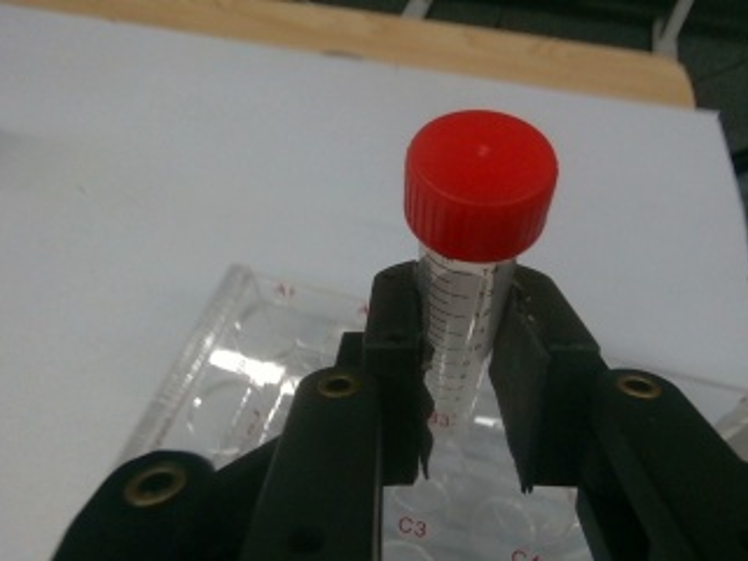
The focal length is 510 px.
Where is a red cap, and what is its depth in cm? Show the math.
Position in the image: (480, 157)
Endpoints: (481, 111), (481, 260)
Size in the image = 260 − 111 = 149 px
True size ≈ 2.0 cm
Distance = focal length × true size / size in the image = 510 × 2.0 / 149 = 6.8 cm
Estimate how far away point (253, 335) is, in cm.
13.2
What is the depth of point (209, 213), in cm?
24.9
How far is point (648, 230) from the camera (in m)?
0.250
